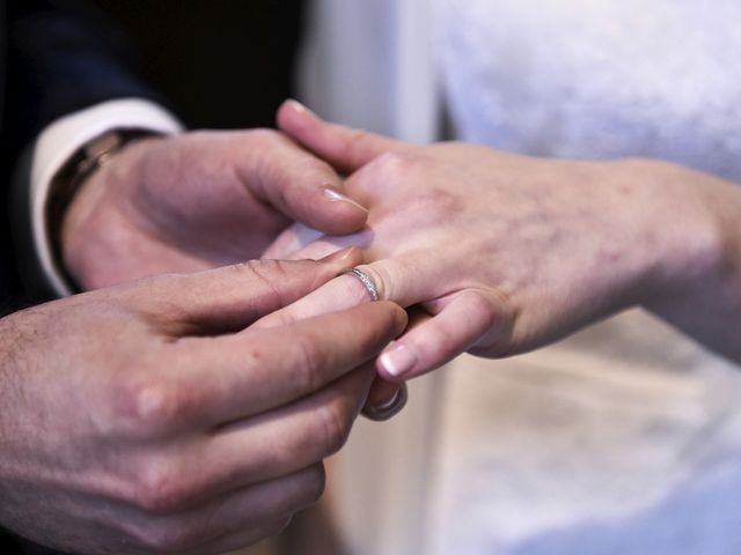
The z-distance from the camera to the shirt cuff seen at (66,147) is 46 cm.
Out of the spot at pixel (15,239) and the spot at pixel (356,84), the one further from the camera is the spot at pixel (356,84).
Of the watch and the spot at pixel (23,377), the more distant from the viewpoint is the watch.
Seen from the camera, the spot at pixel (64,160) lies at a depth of 46 cm.
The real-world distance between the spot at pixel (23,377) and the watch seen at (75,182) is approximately 17 cm.
